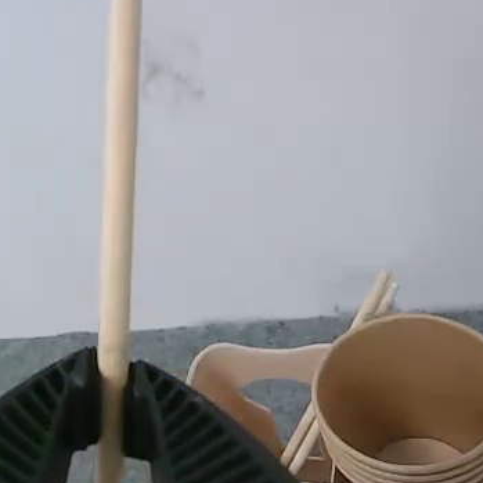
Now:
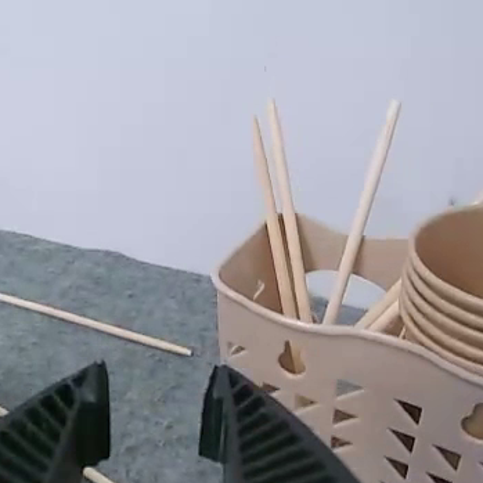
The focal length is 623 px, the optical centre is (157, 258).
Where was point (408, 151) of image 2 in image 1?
[299, 195]
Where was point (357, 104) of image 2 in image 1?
[240, 170]
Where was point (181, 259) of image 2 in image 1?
[140, 321]
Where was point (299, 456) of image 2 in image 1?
on the gripper
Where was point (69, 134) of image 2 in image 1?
out of view
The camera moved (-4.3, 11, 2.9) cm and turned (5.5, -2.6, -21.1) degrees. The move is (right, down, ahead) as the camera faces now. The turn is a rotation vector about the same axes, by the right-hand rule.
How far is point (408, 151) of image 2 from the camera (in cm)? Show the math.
Same point in image 1: (299, 195)
Lens distortion: small
Corrected for the turn = (299, 195) rotated by (-5.5, 2.6, 21.1) degrees = (331, 314)
Disparity in y = 314 - 151 = 163 px
Pixels from centre = 314 - 258 = 56 px
Depth = (focal length * move down - pixels from centre * move ahead) / disparity = (623 * 11 - 56 * 2.9) / 163 = (6853 - 162.4) / 163 = 6690.6 / 163 = 41.0 cm
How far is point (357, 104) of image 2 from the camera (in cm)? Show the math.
Same point in image 1: (240, 170)
Lens distortion: small
Corrected for the turn = (240, 170) rotated by (-5.5, 2.6, 21.1) degrees = (283, 269)
Disparity in y = 269 - 104 = 165 px
Pixels from centre = 269 - 258 = 11 px
Depth = (focal length * move down - pixels from centre * move ahead) / disparity = (623 * 11 - 11 * 2.9) / 165 = (6853 - 31.9) / 165 = 6821.1 / 165 = 41.3 cm
